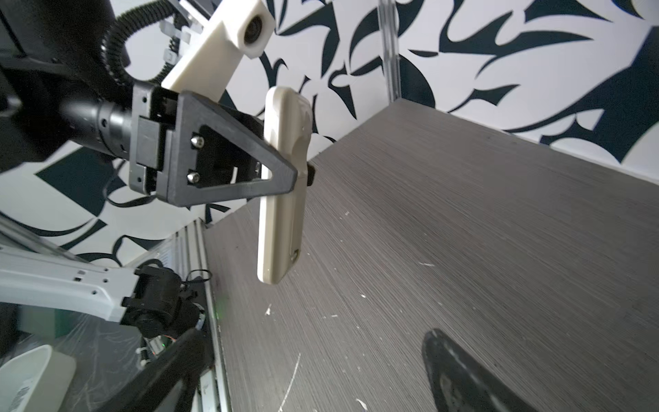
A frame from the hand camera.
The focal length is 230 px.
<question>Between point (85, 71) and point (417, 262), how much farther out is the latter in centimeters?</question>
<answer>It's 24.5 cm farther away.</answer>
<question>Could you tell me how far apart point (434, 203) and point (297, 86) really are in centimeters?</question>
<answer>My estimate is 46.1 cm.</answer>
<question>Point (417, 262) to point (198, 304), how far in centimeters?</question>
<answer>approx 44.9 cm</answer>
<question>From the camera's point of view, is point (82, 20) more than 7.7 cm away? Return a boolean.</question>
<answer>True</answer>
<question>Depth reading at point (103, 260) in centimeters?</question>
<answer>It's about 65.3 cm away.</answer>
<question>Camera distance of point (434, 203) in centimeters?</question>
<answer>It's 45.3 cm away.</answer>
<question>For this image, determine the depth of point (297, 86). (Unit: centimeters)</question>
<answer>About 64.2 cm from the camera.</answer>
